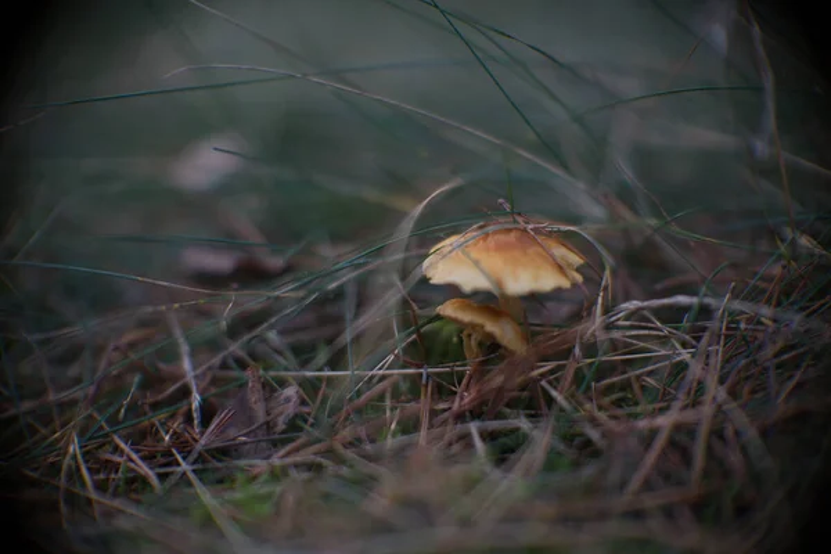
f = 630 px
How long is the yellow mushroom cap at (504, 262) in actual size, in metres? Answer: ~0.041 metres
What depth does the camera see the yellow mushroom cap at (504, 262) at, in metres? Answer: ~0.161 metres
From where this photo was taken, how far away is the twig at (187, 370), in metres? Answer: ~0.193 metres
